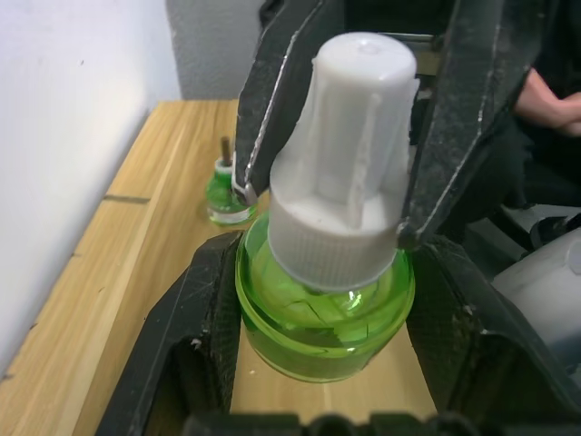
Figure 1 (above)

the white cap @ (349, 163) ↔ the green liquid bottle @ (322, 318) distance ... 3.1 centimeters
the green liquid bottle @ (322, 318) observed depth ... 6.8 centimeters
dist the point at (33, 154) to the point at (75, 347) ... 14.2 centimeters
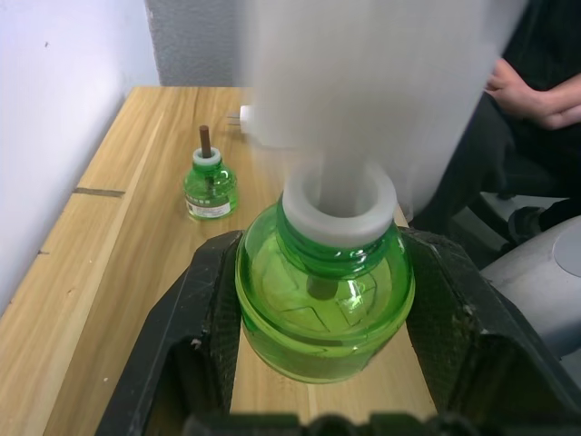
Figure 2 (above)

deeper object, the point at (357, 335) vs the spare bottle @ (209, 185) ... the spare bottle @ (209, 185)
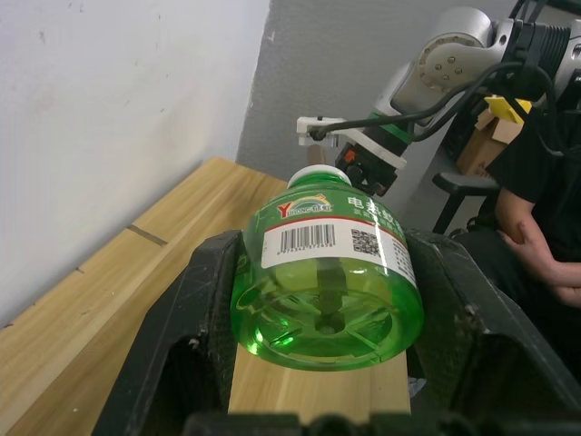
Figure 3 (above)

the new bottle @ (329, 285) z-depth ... 6.6 centimeters
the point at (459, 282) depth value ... 6.5 centimeters
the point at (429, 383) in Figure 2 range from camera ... 7.4 centimeters
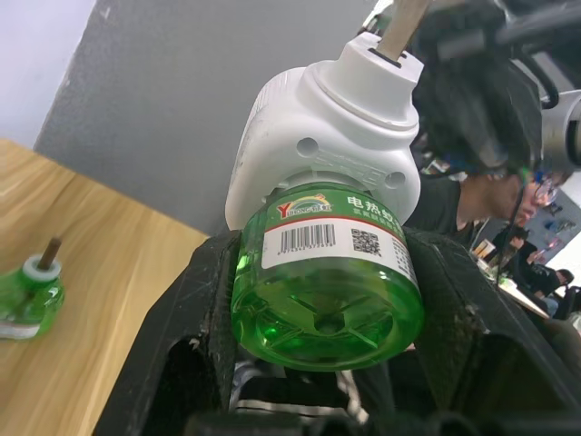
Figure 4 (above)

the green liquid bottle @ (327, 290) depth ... 7.0 centimeters
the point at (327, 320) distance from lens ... 7.7 centimeters
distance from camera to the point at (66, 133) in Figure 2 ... 32.5 centimeters
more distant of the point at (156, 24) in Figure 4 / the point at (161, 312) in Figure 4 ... the point at (156, 24) in Figure 4
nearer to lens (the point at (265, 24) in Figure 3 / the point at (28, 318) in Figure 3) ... the point at (28, 318) in Figure 3
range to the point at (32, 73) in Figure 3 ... 21.0 centimeters
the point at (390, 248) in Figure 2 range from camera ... 7.6 centimeters
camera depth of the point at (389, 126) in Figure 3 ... 31.5 centimeters
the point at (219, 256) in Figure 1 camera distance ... 7.4 centimeters
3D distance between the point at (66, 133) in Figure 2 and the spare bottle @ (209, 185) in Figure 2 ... 15.8 centimeters
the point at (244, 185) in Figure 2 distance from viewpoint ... 32.2 centimeters
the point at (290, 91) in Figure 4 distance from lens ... 10.0 centimeters
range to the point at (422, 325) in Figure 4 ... 7.8 centimeters
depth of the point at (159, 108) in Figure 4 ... 65.6 centimeters
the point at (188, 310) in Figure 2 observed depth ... 6.4 centimeters
